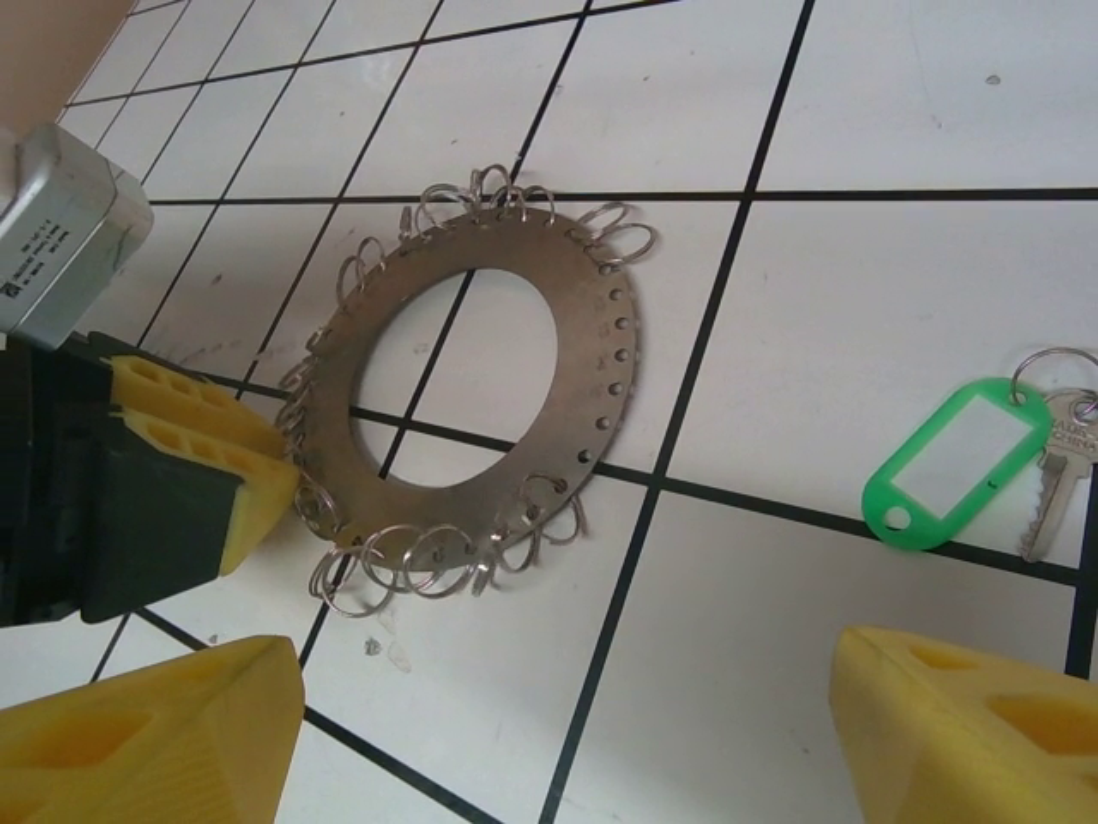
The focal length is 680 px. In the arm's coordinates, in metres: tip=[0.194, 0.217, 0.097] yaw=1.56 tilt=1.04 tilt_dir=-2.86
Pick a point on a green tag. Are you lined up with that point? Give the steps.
Green tag: at (953, 464)
Spot straight below the gripper: (722, 720)
Offset right in the picture ≈ 0.063 m
Offset up in the picture ≈ 0.053 m
Picture right, in the arm's axes = (cos(yaw), sin(yaw)) = (cos(1.56), sin(1.56)) = (0.011, 1.000)
Picture up, in the arm's axes = (-sin(yaw), cos(yaw)) = (-1.000, 0.011)
Move = offset right × picture right + offset up × picture up = 0.063 × (0.011, 1.000) + 0.053 × (-1.000, 0.011) = (-0.052, 0.064) m
Target = tip + move = (0.194, 0.217) + (-0.052, 0.064) = (0.142, 0.281) m
Length of the move = √((-0.052)² + 0.064²) = 0.082 m
Lined up (within 0.02 m)? 0.082 ≥ 0.02, so no
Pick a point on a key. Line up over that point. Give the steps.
Key: at (1061, 467)
Spot straight below the gripper: (722, 720)
Offset right in the picture ≈ 0.083 m
Offset up in the picture ≈ 0.048 m
Picture right, in the arm's axes = (cos(yaw), sin(yaw)) = (cos(1.56), sin(1.56)) = (0.011, 1.000)
Picture up, in the arm's axes = (-sin(yaw), cos(yaw)) = (-1.000, 0.011)
Move = offset right × picture right + offset up × picture up = 0.083 × (0.011, 1.000) + 0.048 × (-1.000, 0.011) = (-0.047, 0.084) m
Target = tip + move = (0.194, 0.217) + (-0.047, 0.084) = (0.147, 0.301) m
Length of the move = √((-0.047)² + 0.084²) = 0.096 m
Already lined up (within 0.02 m)? 0.096 ≥ 0.02, so no
